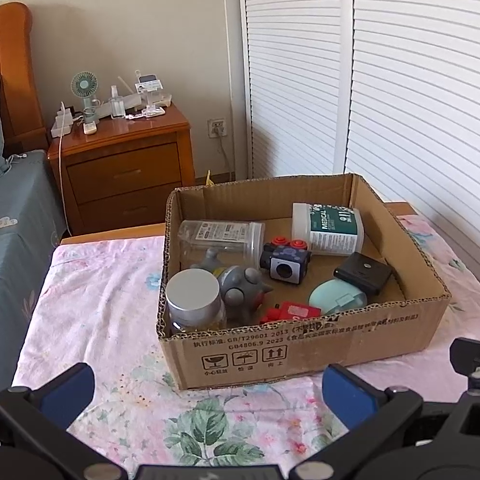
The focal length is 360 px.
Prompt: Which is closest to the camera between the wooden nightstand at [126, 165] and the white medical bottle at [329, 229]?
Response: That's the white medical bottle.

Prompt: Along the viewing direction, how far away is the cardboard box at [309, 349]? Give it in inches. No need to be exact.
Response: Maybe 11 inches.

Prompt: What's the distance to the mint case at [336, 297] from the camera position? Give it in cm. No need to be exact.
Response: The depth is 33 centimeters.

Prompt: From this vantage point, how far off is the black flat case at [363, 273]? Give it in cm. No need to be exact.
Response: About 34 centimeters from the camera.

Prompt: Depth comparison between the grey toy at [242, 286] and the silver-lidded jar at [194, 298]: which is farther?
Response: The more distant is the grey toy.

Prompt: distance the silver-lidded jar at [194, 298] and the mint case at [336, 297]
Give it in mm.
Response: That's roughly 151 millimeters.

